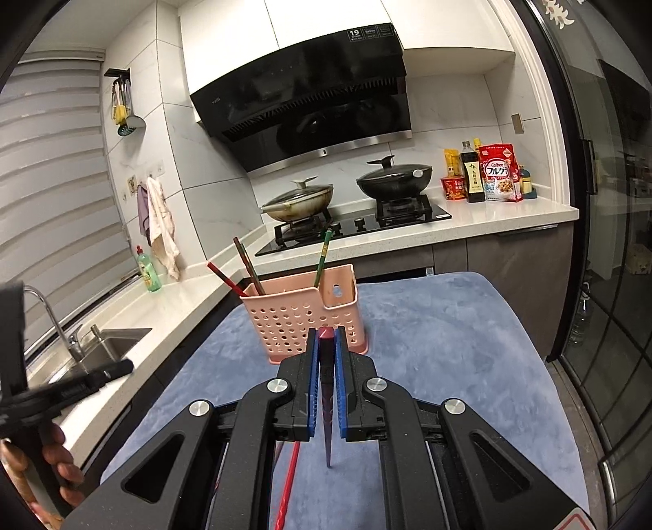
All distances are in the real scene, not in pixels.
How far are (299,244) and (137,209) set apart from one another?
780 millimetres

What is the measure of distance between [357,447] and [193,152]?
112.8 cm

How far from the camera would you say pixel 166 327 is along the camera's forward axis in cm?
56.6

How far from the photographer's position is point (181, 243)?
903 millimetres

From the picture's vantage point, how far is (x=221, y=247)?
102.1 centimetres

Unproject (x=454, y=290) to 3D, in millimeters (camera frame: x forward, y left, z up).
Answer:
(510, -282, -36)

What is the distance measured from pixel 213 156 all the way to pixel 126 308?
81.1 centimetres

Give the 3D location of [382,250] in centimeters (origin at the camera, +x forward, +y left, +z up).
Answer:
(77.5, -16.9, 7.6)

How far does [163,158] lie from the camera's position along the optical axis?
764 millimetres

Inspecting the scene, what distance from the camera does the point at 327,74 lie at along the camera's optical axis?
750mm

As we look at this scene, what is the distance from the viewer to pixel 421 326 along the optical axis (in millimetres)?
438

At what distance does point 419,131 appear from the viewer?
108.0 centimetres

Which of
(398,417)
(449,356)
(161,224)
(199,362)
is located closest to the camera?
(398,417)

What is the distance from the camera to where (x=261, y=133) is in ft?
3.468

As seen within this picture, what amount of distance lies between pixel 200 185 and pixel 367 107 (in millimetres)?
809

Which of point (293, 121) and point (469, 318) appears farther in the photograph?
point (293, 121)

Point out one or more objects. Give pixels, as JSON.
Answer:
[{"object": "pink perforated plastic utensil basket", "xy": [303, 321]}]

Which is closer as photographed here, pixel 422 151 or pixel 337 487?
pixel 337 487
